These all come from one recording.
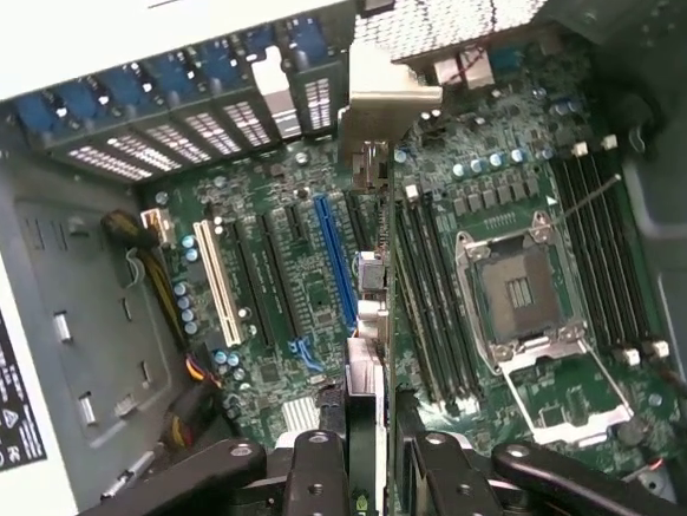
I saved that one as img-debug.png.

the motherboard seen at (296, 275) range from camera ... 0.321 meters
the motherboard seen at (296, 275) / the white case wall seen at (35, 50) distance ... 0.193 meters
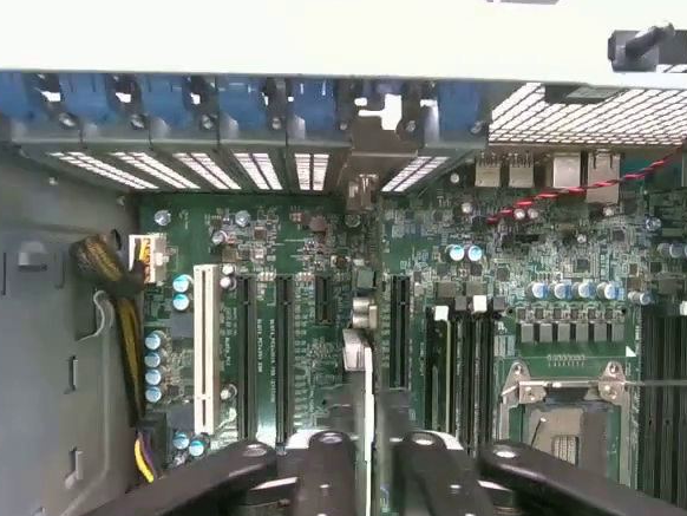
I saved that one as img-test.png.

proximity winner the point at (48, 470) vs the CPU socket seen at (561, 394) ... the point at (48, 470)
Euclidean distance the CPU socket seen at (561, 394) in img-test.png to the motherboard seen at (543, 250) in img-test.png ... 0.081 meters
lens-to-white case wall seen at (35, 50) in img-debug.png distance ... 0.170 meters
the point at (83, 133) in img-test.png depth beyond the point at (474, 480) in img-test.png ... 0.050 meters
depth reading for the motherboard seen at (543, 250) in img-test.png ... 0.258 meters
